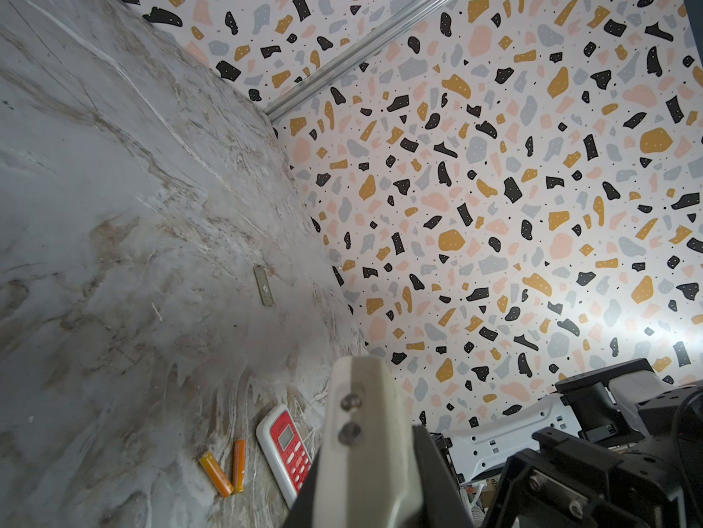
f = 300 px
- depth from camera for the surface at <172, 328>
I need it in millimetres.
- 296 mm.
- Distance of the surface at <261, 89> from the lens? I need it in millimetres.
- 746 mm.
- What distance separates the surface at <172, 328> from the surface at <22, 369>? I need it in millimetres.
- 105 mm.
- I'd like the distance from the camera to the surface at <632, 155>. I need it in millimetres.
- 652 mm.
